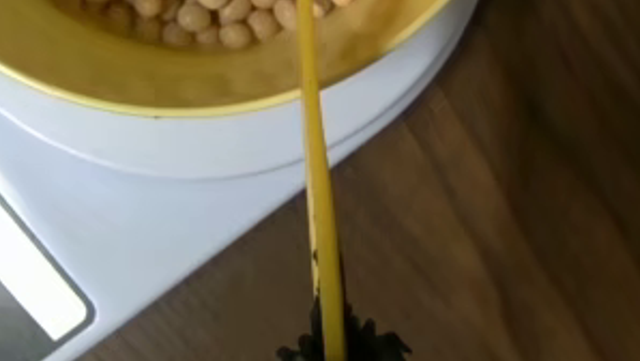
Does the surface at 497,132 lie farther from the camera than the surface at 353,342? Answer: Yes
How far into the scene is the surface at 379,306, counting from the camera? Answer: 21.0 cm
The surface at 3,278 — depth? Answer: 18.1 cm
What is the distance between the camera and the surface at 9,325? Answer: 18.4 cm
